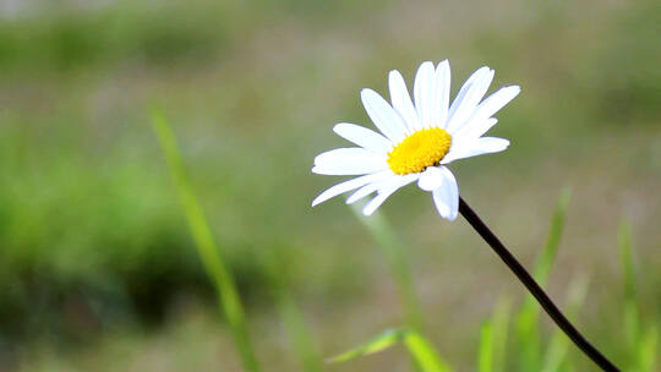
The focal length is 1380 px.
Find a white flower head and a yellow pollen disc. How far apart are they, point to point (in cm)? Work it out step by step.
White flower head: at (415, 138), depth ≈ 27.2 cm
Yellow pollen disc: at (419, 151), depth ≈ 26.6 cm
Difference in the image plane ≈ 0.3 cm
Depth difference = 27.2 - 26.6 = 0.6 cm
Distance = √(difference in the image plane² + depth difference²) = √(0.3² + 0.6²) = 0.7 cm
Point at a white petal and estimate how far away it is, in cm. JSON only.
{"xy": [349, 186], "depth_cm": 26.3}
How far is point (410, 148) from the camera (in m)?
0.269
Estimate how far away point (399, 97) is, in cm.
29.0
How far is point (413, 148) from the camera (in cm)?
26.8
